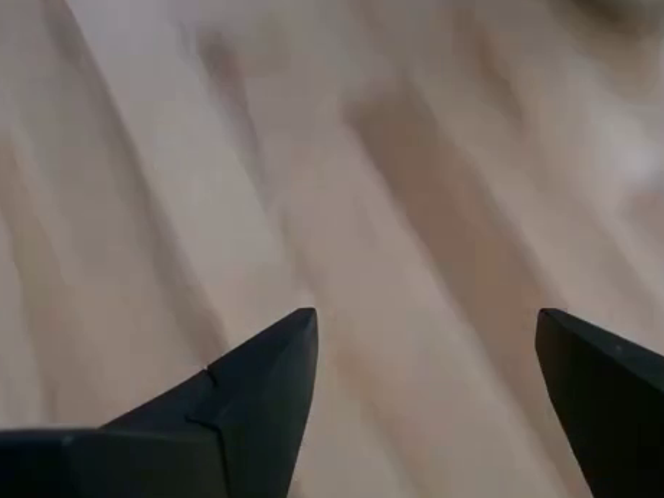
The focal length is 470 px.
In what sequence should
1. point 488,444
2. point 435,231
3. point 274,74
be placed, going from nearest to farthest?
point 488,444
point 435,231
point 274,74

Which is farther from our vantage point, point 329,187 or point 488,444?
point 329,187

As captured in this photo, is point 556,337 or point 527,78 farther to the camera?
point 527,78

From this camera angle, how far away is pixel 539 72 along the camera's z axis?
0.753 feet

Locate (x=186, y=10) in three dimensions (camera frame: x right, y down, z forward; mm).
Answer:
(-70, -117, 237)

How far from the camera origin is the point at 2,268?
0.204 m

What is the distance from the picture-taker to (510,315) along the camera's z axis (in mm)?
198

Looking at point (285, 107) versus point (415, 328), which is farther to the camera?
point (285, 107)

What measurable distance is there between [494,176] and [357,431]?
0.425 feet

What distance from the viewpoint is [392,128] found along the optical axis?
22.1 cm

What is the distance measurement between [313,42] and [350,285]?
0.405 feet

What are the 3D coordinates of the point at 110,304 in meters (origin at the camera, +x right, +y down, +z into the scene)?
(-0.089, 0.022, 0.201)

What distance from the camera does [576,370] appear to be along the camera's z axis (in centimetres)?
8.3

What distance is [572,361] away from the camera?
8.4cm

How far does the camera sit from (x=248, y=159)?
21.7 centimetres

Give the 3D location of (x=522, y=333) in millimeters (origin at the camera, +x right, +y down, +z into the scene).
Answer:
(83, 37, 196)

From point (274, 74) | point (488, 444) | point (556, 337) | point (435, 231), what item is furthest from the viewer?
point (274, 74)

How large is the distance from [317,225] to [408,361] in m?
0.071

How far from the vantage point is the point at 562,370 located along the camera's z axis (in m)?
0.088

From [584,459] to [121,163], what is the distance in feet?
0.680

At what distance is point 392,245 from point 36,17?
197mm

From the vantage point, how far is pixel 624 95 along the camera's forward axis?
226mm
